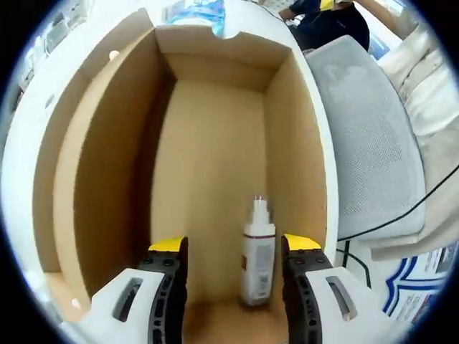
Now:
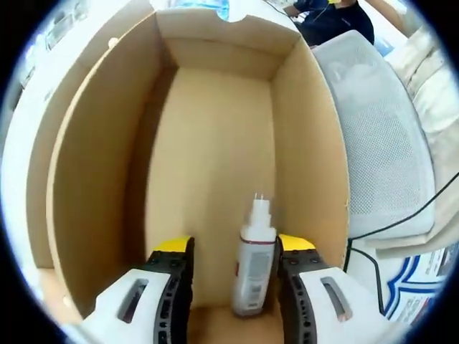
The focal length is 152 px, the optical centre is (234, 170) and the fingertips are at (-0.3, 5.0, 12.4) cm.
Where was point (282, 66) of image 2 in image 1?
[274, 78]
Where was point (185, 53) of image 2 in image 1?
[183, 67]
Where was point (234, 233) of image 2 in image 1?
[236, 232]
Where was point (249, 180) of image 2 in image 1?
[245, 183]
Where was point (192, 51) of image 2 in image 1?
[190, 65]
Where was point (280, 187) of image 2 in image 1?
[273, 189]
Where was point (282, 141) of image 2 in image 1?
[273, 147]
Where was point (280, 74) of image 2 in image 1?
[271, 85]
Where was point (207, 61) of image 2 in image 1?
[204, 74]
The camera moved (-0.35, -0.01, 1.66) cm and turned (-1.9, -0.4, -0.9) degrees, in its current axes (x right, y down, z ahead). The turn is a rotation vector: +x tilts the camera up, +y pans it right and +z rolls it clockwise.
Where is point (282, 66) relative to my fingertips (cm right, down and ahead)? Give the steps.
Match in image 1: (274, 78)
Lens distortion: too large to triangulate
Depth ≈ 14.2 cm
Right of the camera ≈ 5.7 cm
Down from the camera ≈ -12.4 cm
Offset = (right, down, depth) - fingertips = (5.7, -12.4, 14.2) - (-0.3, 5.0, 12.4) = (6.0, -17.4, 1.8) cm
Between the fingers? no
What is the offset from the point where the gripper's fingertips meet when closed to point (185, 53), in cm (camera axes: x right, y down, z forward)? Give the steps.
Match in image 1: (183, 67)
Lens distortion: too large to triangulate
Depth ≈ 13.2 cm
Right of the camera ≈ -5.9 cm
Down from the camera ≈ -13.9 cm
Offset = (right, down, depth) - fingertips = (-5.9, -13.9, 13.2) - (-0.3, 5.0, 12.4) = (-5.6, -18.9, 0.8) cm
Between the fingers? no
